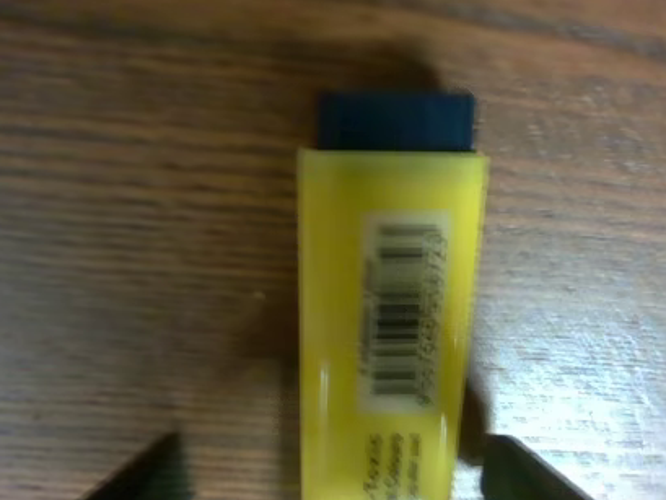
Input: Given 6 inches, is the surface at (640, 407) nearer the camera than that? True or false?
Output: true
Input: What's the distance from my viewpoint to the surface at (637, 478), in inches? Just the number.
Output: 4.0
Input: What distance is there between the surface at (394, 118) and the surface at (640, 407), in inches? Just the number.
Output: 2.9
